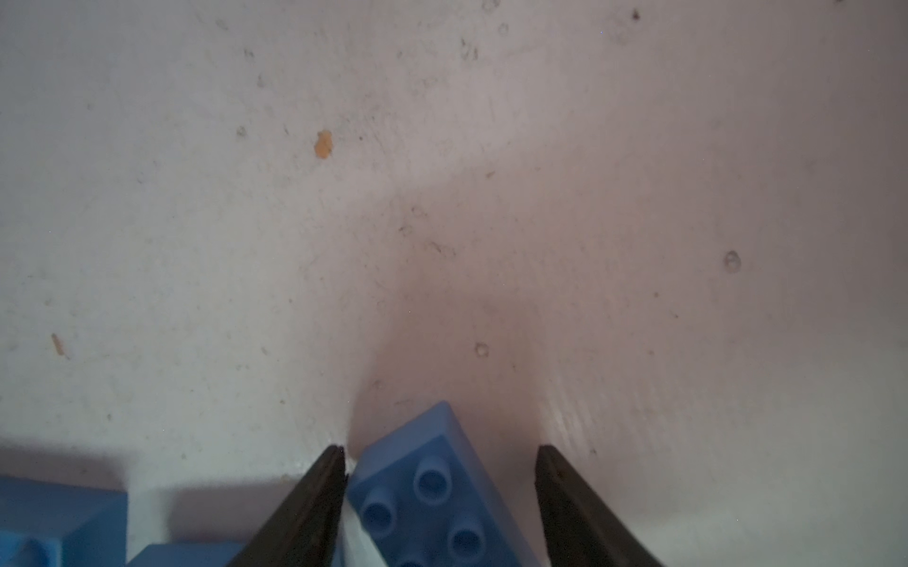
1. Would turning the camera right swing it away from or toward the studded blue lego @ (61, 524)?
away from
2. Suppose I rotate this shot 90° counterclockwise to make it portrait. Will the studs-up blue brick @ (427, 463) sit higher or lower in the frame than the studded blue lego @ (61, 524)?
higher
